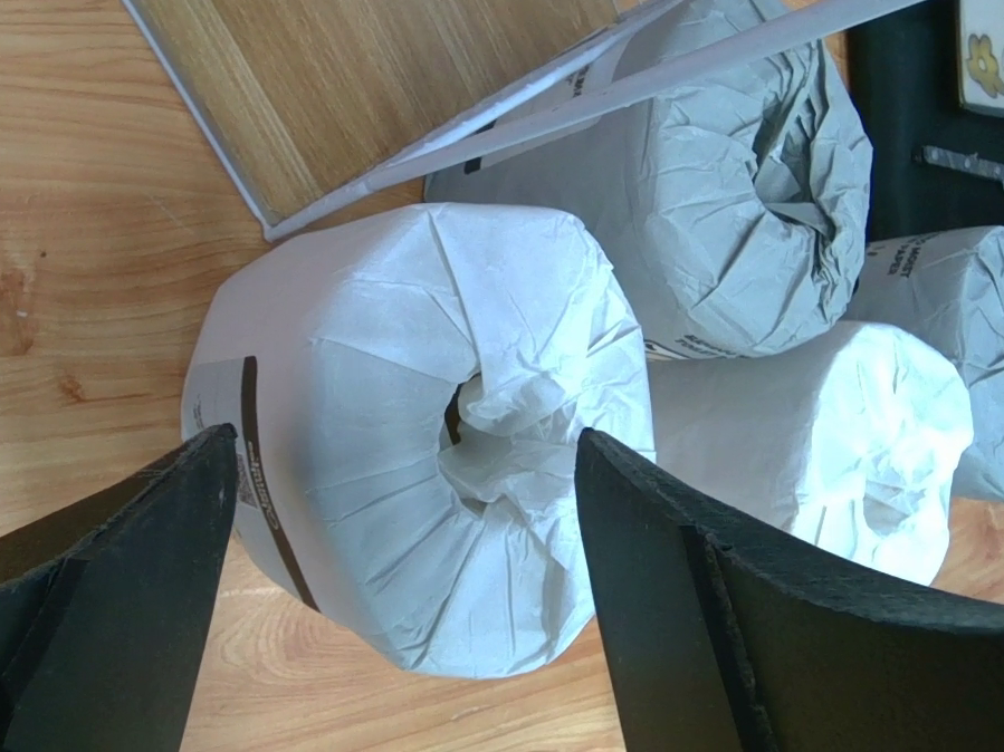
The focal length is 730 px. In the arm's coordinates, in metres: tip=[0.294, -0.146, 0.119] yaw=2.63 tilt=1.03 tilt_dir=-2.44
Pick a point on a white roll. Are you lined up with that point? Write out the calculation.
White roll: pixel (416, 307)
Where the gripper would land, going straight down: (405, 449)
Offset right in the image ≈ -0.001 m
Offset up in the image ≈ 0.029 m
Image right, in the arm's axes = (cos(yaw), sin(yaw)) = (cos(2.63), sin(2.63)) = (-0.872, 0.490)
Image up, in the arm's axes = (-sin(yaw), cos(yaw)) = (-0.490, -0.872)
Move = offset right · image right + offset up · image up = -0.001 · (-0.872, 0.490) + 0.029 · (-0.490, -0.872) = (-0.013, -0.026) m
New position = tip + move = (0.294, -0.146) + (-0.013, -0.026) = (0.281, -0.172) m
Length of the move = √((-0.013)² + (-0.026)²) = 0.029 m
Lined up (within 0.02 m)? 0.029 ≥ 0.02, so no
